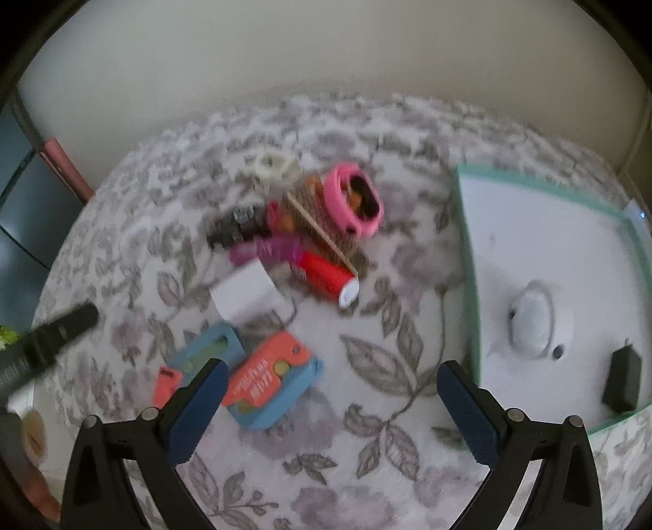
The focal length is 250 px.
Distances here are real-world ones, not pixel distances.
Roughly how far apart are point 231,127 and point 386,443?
20.02 inches

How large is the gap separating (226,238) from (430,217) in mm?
188

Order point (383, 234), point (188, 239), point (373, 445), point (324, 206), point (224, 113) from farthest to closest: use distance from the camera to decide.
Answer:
point (224, 113), point (188, 239), point (383, 234), point (324, 206), point (373, 445)

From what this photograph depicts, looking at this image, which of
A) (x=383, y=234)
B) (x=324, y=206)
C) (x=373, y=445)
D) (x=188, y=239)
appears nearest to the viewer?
(x=373, y=445)

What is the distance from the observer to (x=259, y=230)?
0.695 feet

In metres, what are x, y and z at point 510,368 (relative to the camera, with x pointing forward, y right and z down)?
(0.138, 0.129, 0.058)

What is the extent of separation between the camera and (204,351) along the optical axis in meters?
0.169

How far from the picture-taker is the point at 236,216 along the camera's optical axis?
208mm

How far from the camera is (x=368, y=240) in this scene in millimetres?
206

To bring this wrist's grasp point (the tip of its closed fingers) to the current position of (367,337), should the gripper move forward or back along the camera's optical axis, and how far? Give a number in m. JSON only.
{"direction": "forward", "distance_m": 0.042}

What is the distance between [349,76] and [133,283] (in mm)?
495

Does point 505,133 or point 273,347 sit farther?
point 505,133

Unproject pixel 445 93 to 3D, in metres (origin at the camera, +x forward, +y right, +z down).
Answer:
(0.322, 0.213, -0.358)

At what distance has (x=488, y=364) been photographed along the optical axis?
14.4cm

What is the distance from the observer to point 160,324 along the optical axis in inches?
8.05

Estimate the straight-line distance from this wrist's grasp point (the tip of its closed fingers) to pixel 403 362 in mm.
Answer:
59

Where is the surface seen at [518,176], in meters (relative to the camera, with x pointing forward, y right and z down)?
(0.177, 0.184, -0.108)

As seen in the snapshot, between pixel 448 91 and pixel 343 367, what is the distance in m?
0.488

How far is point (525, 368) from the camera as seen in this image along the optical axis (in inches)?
5.32

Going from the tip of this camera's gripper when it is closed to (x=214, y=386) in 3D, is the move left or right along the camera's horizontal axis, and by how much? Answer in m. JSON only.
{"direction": "left", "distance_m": 0.049}

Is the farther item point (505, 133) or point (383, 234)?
point (505, 133)

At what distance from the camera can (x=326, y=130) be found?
0.970 feet

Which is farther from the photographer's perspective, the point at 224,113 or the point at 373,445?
the point at 224,113

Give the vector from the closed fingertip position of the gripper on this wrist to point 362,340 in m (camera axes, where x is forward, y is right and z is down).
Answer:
(0.042, 0.021, 0.000)

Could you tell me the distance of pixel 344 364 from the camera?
0.544ft

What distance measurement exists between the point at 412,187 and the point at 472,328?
0.491 ft

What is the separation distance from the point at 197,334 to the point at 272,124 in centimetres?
33.8
